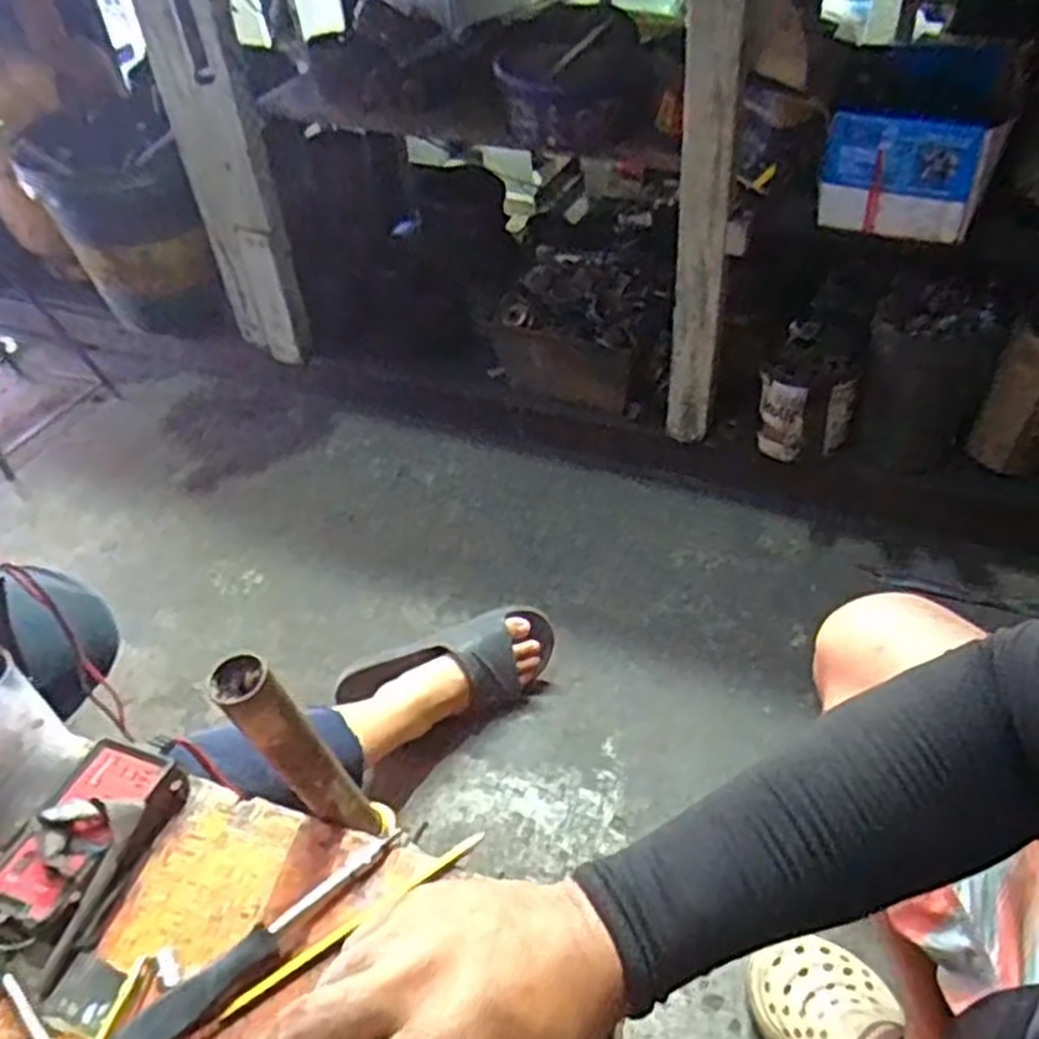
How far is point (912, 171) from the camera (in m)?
1.040
